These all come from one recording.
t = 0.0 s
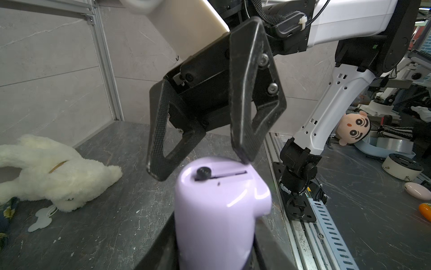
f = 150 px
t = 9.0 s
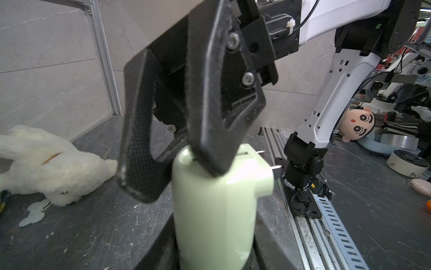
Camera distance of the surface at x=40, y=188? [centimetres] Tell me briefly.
Roughly 28.5 cm from the viewpoint.

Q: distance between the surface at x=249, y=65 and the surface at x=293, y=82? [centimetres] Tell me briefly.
Roughly 67.0 cm in a straight line.

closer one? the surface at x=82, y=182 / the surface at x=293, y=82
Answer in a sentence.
The surface at x=82, y=182 is nearer.

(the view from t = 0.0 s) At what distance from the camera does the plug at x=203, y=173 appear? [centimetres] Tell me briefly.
Roughly 7.1 cm.

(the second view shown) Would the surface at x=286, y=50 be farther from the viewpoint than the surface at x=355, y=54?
No.

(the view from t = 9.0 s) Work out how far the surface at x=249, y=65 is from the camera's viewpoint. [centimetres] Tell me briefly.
About 9.0 cm from the camera.

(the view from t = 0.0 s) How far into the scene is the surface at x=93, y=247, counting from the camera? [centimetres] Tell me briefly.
Estimated at 30.9 cm.

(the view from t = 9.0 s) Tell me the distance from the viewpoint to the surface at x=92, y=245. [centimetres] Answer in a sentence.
The surface at x=92, y=245 sits about 28.9 cm away.

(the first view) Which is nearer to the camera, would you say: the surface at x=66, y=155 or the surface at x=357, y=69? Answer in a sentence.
The surface at x=357, y=69 is nearer the lens.

